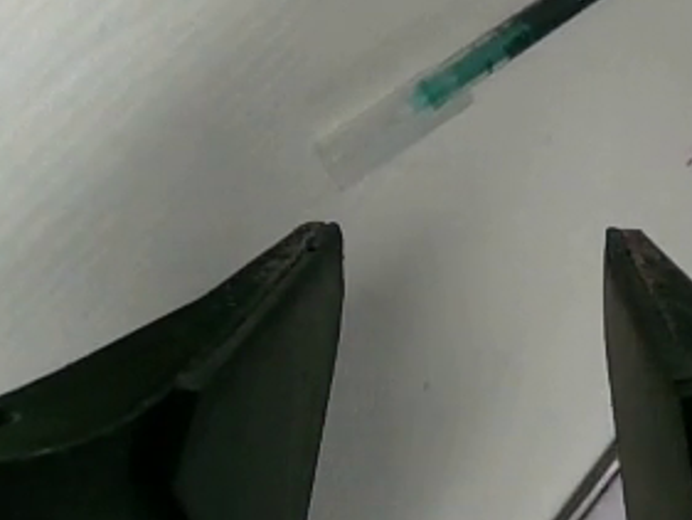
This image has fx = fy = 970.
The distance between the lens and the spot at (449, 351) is 28.0 cm.
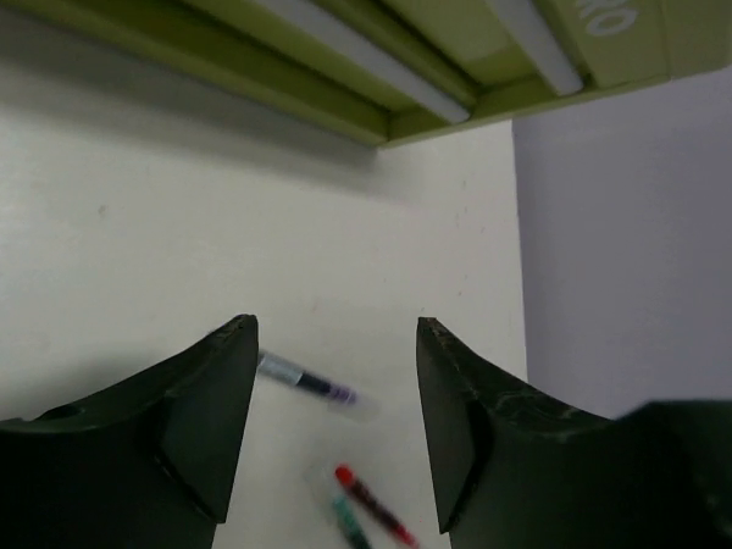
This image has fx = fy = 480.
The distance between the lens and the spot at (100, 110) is 18.0 cm.
